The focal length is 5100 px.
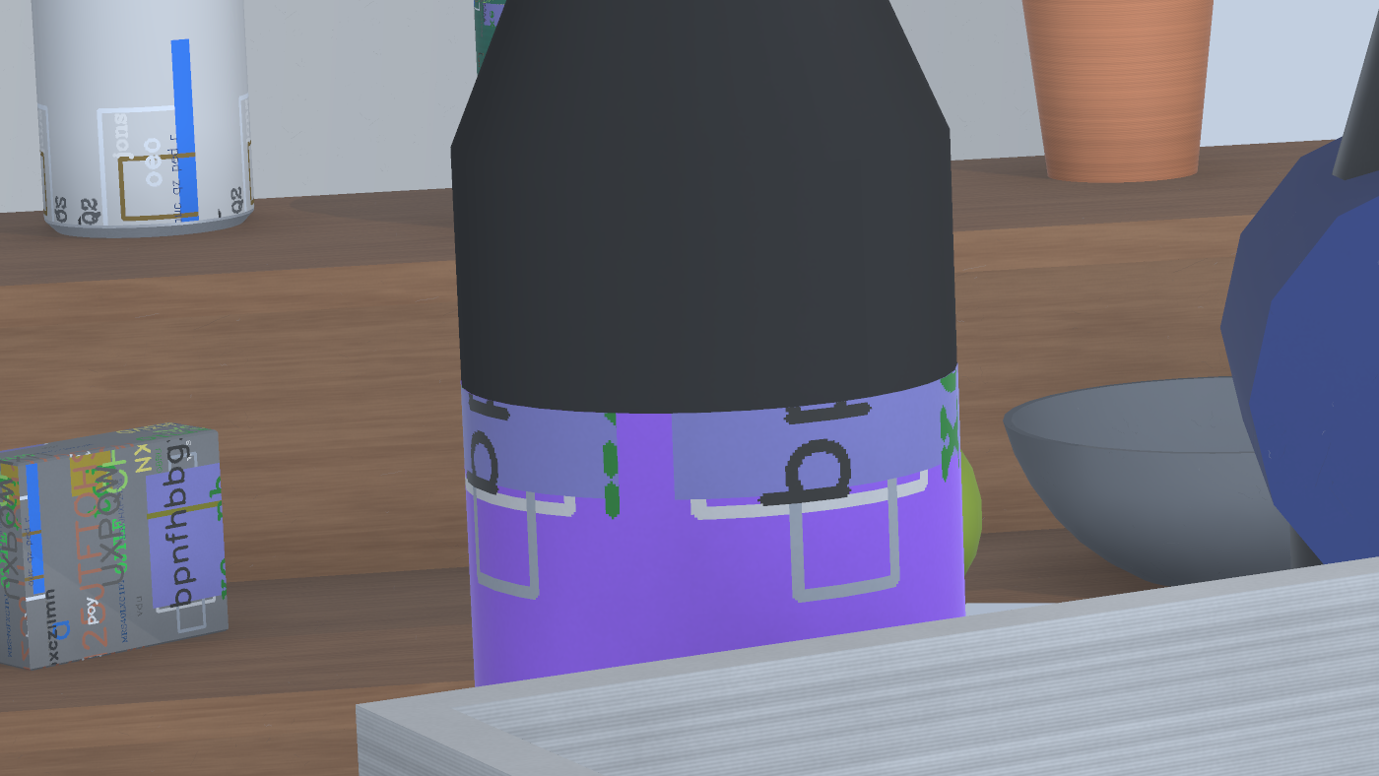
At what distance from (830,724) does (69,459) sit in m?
1.054

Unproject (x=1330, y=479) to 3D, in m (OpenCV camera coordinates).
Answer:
(0.135, 0.019, 1.072)

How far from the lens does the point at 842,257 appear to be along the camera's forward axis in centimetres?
74.5

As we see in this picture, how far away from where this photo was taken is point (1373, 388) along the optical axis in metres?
1.069

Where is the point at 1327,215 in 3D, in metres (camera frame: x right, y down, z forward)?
(0.135, -0.037, 1.077)

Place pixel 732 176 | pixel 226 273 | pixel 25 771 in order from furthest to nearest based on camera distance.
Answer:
pixel 25 771 → pixel 226 273 → pixel 732 176

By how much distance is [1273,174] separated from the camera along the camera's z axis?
1.824m

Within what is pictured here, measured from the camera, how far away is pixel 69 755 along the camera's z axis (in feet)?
6.201

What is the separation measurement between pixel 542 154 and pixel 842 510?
69 millimetres

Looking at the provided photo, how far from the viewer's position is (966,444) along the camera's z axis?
192.0cm

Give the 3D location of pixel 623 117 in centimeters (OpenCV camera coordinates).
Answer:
(-1.0, -3.9, 74.1)

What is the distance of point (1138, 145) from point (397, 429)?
0.971 ft

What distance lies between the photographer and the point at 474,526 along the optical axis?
77.3 centimetres

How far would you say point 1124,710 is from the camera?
0.742m

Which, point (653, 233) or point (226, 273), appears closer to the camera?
point (653, 233)

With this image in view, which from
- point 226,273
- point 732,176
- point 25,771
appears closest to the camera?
point 732,176

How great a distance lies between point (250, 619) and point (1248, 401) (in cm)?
79.8

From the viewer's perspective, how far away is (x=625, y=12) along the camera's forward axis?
2.443 ft

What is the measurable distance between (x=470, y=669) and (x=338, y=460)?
0.188 meters

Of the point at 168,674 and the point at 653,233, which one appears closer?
the point at 653,233

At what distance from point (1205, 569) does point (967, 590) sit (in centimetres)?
8.9

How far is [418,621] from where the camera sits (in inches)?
70.99
